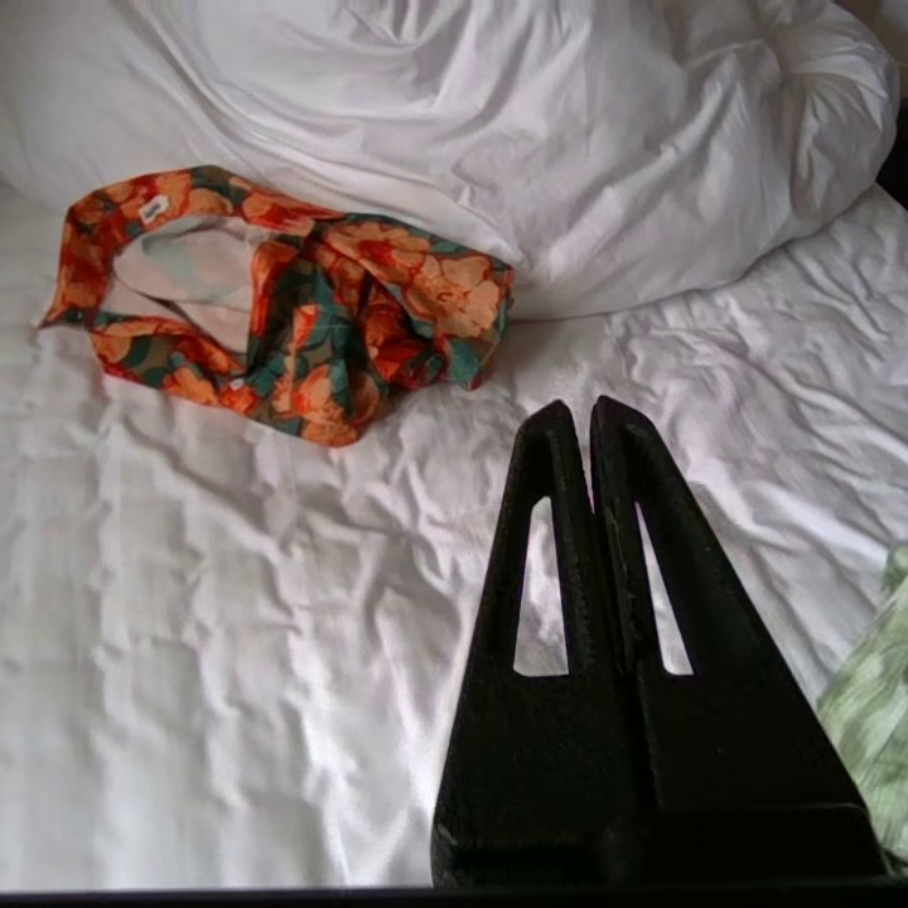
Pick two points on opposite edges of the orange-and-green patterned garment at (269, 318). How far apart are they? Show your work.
Real size ≈ 20.4 cm
Endpoints: (239, 411), (308, 204)
Size in the image = sqrt((308 - 239)^2 + (411 - 204)^2) = 218 px
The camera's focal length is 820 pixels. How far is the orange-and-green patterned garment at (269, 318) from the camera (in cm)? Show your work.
Depth = focal length * real size / size in the image = 820 * 20.4 / 218 = 76.7 cm
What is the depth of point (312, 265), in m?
0.71
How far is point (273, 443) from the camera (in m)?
0.72
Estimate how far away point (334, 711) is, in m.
0.56
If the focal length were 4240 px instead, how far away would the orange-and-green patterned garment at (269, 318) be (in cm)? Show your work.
Depth = focal length * real size / size in the image = 4240 * 20.4 / 218 = 396.8 cm
